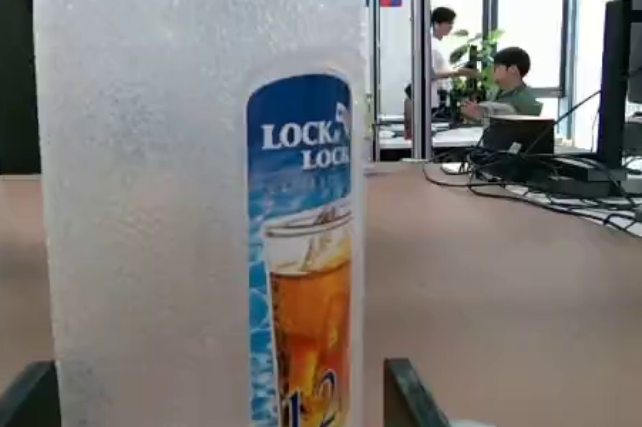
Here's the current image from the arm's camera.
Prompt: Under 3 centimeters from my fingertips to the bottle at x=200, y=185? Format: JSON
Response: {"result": false}

